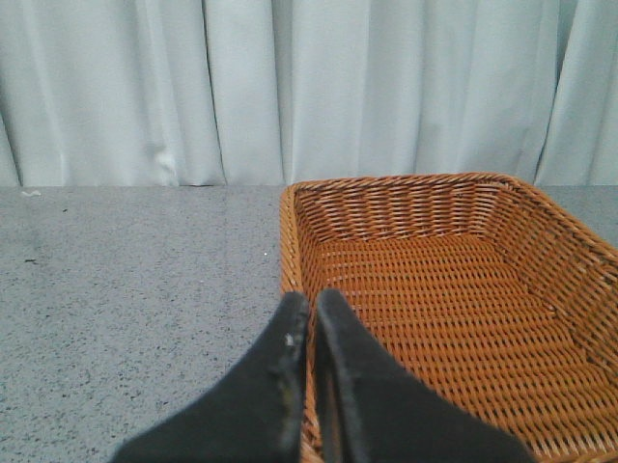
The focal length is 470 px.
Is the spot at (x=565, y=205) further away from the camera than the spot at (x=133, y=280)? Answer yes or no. Yes
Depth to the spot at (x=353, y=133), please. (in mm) Roughly 626 millimetres
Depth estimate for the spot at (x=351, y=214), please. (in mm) Roughly 480 millimetres
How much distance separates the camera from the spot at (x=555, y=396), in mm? Roughly 293 millimetres
